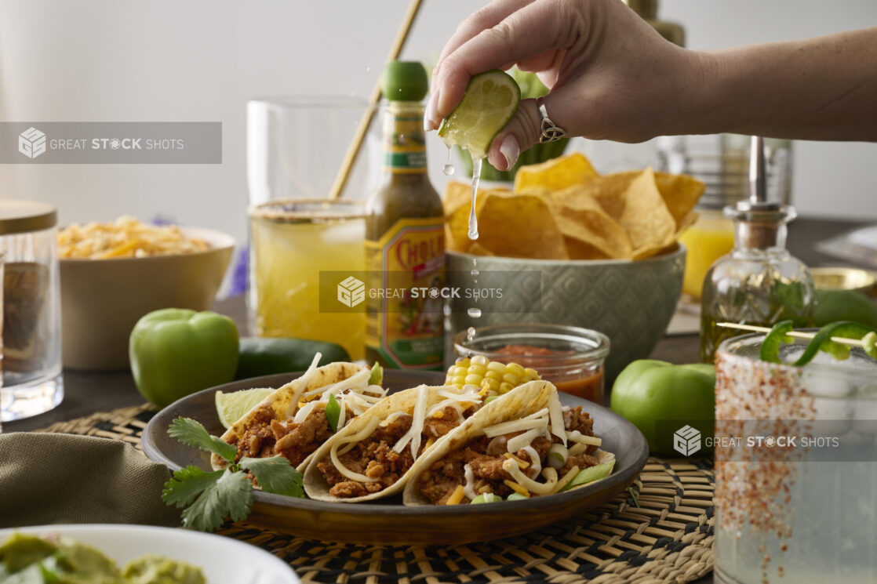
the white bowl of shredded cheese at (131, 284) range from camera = 0.934 metres
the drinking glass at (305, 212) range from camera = 0.973 metres
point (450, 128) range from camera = 0.728 metres
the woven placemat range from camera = 0.644 metres
